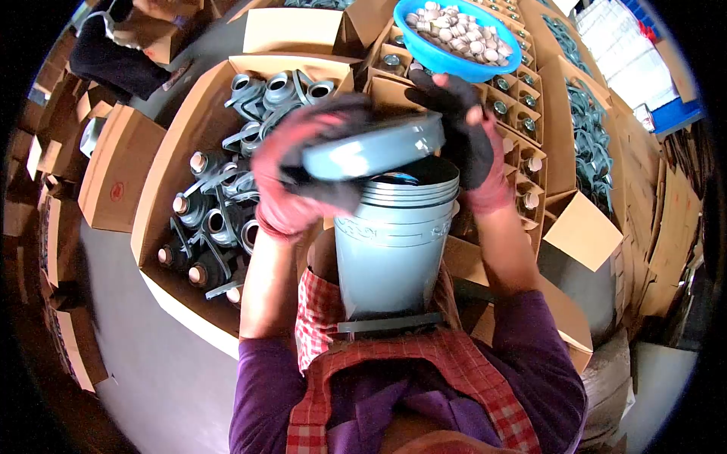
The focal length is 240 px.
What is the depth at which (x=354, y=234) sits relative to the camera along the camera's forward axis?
0.689 feet

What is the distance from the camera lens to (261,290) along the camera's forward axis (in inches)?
9.64

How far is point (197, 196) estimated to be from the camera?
53.9cm

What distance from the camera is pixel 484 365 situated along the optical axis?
19.5 centimetres

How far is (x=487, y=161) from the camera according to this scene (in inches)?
7.87

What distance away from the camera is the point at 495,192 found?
0.761ft

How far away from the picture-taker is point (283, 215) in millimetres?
189

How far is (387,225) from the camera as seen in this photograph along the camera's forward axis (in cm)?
19.7

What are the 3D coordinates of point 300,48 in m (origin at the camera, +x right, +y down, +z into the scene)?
(-0.206, -0.622, 0.615)

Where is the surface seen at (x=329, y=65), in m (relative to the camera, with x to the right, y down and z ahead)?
(-0.080, -0.424, 0.499)

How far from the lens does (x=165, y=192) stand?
0.482 metres

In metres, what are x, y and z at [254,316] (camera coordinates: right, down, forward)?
(-0.129, 0.108, 0.253)
